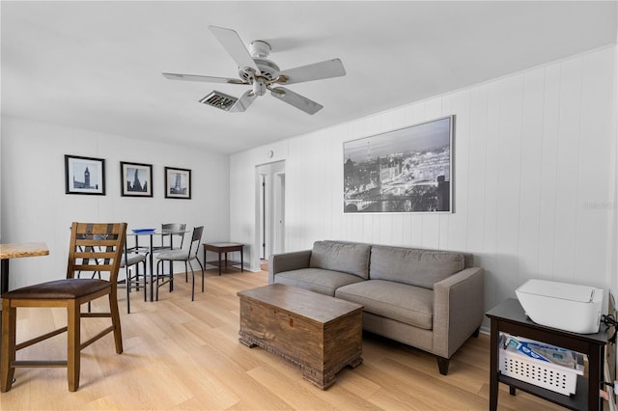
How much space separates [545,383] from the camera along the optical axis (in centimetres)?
144

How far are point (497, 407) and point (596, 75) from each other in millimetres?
2341

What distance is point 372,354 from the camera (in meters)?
2.21

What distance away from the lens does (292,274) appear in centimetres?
306

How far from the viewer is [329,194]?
3.87 metres

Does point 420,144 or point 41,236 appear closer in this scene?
point 420,144

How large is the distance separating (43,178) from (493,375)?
5.18m

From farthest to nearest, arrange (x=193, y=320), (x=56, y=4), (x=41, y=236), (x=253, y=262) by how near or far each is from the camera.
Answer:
(x=253, y=262), (x=41, y=236), (x=193, y=320), (x=56, y=4)

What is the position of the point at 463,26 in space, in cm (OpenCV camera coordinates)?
(95, -111, 176)

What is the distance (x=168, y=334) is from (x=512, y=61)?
3.62 metres

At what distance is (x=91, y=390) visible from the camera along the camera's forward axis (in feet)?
5.79

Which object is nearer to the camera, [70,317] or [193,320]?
[70,317]

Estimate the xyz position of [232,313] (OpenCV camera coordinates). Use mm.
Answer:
(-832, 1166, 3082)

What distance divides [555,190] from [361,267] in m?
1.76

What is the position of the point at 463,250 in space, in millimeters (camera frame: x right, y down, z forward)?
(1450, 420, 2662)

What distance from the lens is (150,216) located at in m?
4.68

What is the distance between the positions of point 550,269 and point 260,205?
4.19 meters

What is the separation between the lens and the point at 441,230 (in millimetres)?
2795

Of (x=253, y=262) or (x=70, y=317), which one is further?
(x=253, y=262)

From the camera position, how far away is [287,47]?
1.98 m

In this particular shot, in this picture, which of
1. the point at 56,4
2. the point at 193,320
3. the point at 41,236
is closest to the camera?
the point at 56,4

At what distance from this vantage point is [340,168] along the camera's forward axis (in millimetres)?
3723

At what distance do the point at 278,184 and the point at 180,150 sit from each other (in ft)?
7.54
